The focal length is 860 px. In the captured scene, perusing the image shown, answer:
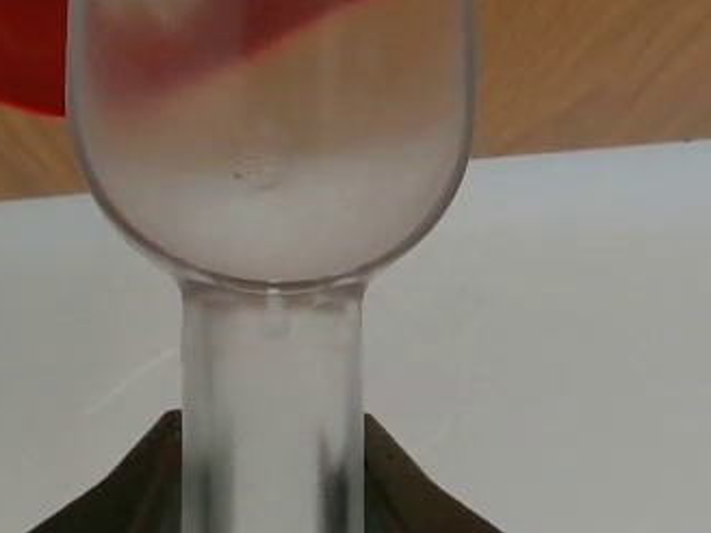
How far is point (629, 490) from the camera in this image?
1.700 feet

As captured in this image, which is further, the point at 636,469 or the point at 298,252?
the point at 636,469

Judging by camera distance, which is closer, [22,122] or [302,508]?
[302,508]

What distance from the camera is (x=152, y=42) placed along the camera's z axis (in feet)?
0.334

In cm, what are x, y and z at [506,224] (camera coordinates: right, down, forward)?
(9.2, -2.5, 54.1)

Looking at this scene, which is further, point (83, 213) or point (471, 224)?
point (471, 224)

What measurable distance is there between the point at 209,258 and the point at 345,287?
18 millimetres

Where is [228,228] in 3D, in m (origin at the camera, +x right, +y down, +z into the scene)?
(-0.016, -0.005, 0.105)

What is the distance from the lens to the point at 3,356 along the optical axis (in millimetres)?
464

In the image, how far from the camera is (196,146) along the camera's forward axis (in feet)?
0.341

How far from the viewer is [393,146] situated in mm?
107

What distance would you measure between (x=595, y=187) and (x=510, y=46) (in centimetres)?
23.5

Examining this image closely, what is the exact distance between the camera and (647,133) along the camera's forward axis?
18.80 inches

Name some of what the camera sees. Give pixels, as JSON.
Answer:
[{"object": "clear scoop", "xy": [269, 31]}]

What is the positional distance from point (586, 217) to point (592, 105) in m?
0.142

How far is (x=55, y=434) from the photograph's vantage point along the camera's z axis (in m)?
0.459

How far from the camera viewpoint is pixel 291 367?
0.358ft

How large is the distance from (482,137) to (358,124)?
349 millimetres
